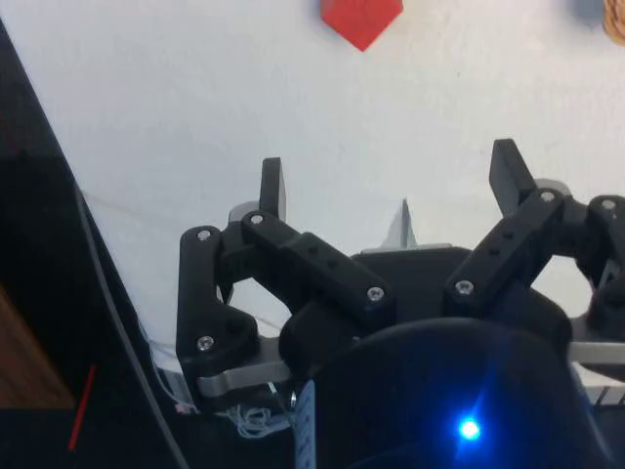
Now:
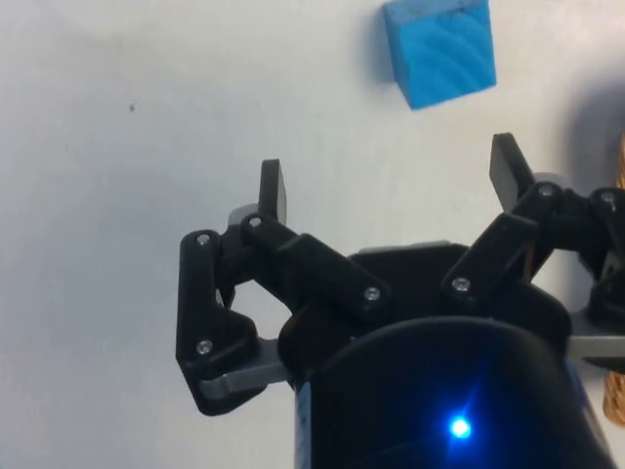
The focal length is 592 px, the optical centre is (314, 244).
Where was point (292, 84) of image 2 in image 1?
out of view
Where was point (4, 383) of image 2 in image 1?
[46, 39]
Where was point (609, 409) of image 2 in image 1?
[609, 25]
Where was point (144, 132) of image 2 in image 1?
out of view
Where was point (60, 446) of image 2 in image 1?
[105, 111]
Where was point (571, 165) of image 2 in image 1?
out of view
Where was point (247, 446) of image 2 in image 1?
[270, 111]
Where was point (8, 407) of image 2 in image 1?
[54, 68]
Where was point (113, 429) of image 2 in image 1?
[149, 91]
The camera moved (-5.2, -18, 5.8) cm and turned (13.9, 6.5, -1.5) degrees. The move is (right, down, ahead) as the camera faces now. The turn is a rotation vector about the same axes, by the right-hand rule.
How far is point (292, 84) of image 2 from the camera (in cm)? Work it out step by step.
Match in image 1: out of view, so can't triangulate
Depth by eye ≈ 38.0 cm
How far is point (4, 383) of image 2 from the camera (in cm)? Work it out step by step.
Match in image 1: (46, 39)
Lens distortion: small
Corrected for the turn = (46, 39) rotated by (-13.9, -6.5, 1.5) degrees = (-18, 175)
Parallax in y = 175 - 383 = -208 px
Pixels from centre = 175 - 244 = -69 px
Depth = (focal length × move down - pixels from centre × move ahead) / parallax = (592 × (-18) - (-69) × 5.8) / (-208) = (-10656 - (-400.2)) / (-208) = -10255.8 / (-208) = 49.3 cm
